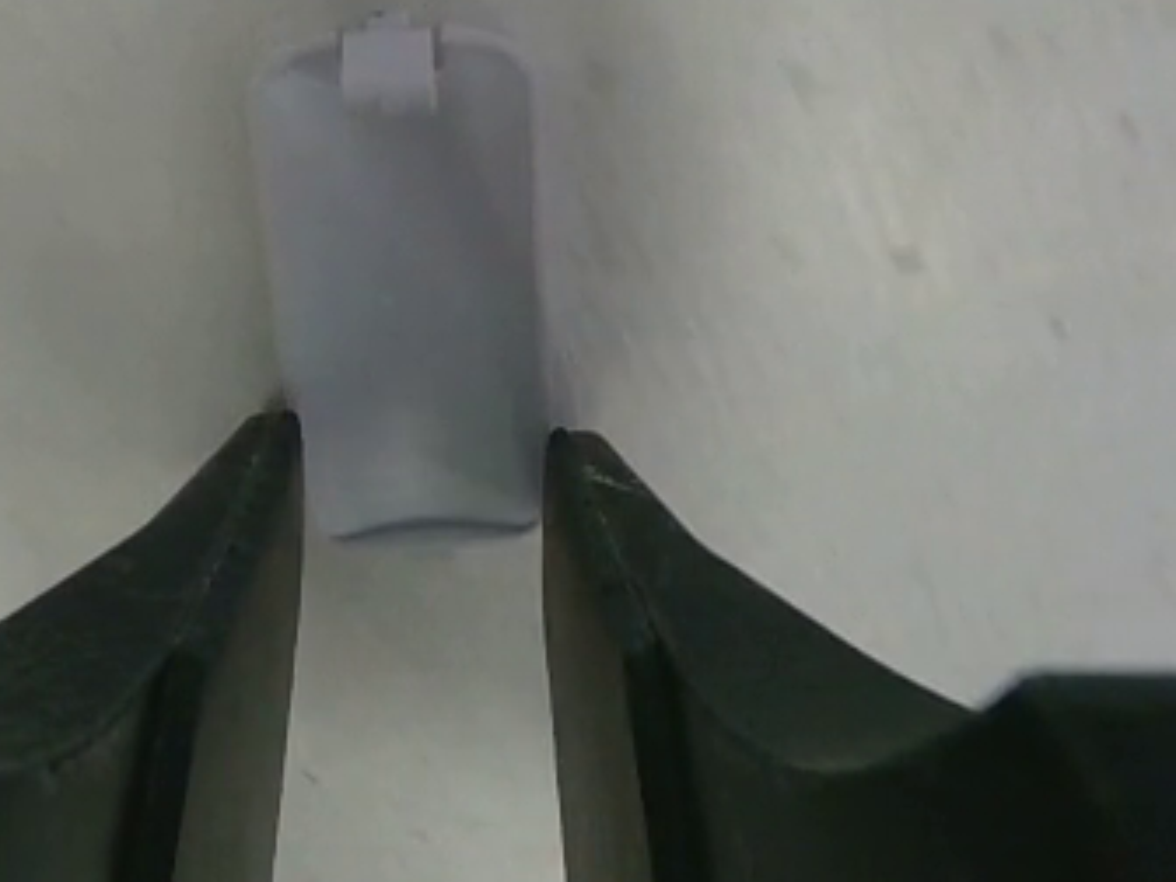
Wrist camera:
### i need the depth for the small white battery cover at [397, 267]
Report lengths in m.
0.139

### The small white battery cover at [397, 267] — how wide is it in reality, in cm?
2.7

